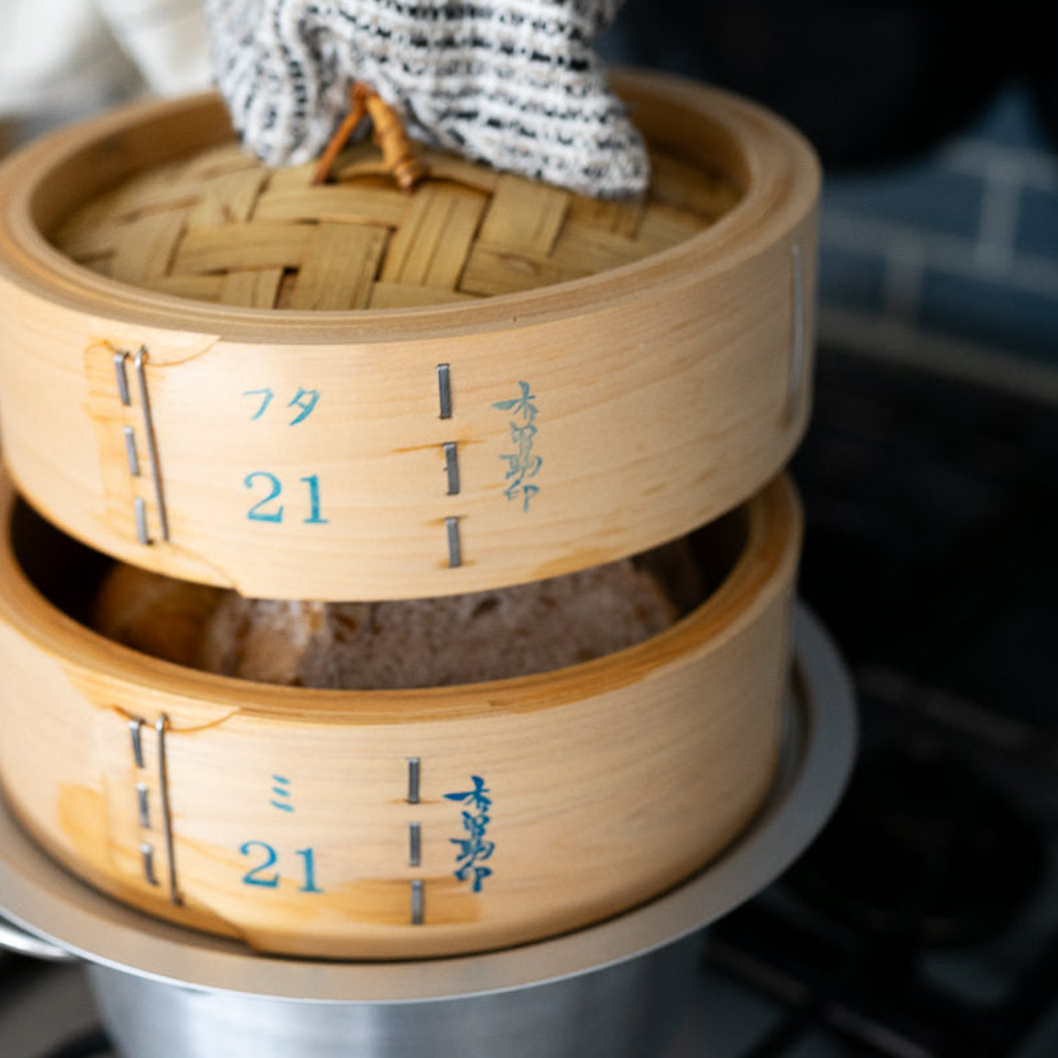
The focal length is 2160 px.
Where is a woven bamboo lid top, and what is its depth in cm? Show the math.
Location: (373, 228)
Opposite edges: (53, 237), (740, 194)
Span in the image = √((740 − 53)² + (237 − 194)²) = 688 px
Real span ≈ 18.6 cm
Distance from the camera = focal length × real span ÷ span in the image = 2160 × 18.6 ÷ 688 = 58.4 cm
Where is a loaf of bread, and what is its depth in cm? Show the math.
Location: (393, 629)
Opposite edges: (97, 629), (679, 614)
Span in the image = √((679 − 97)² + (629 − 614)²) = 582 px
Real span ≈ 16.2 cm
Distance from the camera = focal length × real span ÷ span in the image = 2160 × 16.2 ÷ 582 = 60.1 cm
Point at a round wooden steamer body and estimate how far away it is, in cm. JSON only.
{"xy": [367, 385], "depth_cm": 51.9}
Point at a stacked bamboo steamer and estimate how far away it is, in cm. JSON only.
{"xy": [387, 487], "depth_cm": 53.1}
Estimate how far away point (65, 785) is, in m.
0.594
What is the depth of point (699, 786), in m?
0.585
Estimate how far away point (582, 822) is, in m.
0.566
